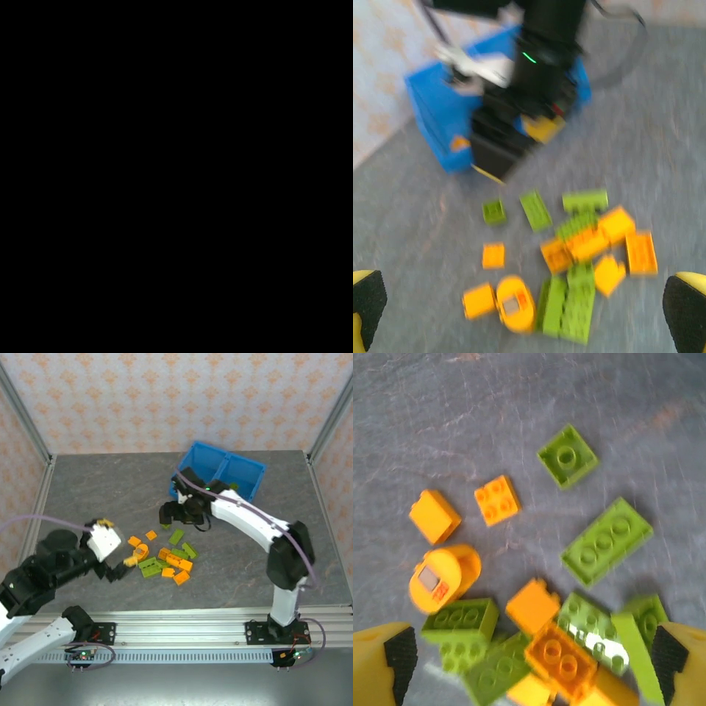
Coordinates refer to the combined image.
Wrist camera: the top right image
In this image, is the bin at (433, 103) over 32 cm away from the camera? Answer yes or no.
Yes
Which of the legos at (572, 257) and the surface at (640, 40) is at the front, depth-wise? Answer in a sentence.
For the legos at (572, 257) versus the surface at (640, 40), closer to the camera is the legos at (572, 257).
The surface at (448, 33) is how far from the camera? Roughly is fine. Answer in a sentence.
From the lens, the surface at (448, 33) is about 71 cm away.
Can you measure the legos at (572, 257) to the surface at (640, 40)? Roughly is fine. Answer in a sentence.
Taking depth into account, the legos at (572, 257) and the surface at (640, 40) are 55 cm apart.
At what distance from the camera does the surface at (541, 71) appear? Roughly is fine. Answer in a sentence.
In this image, the depth of the surface at (541, 71) is roughly 25 cm.
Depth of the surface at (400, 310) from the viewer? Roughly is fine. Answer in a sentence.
The surface at (400, 310) has a depth from the camera of 41 cm.
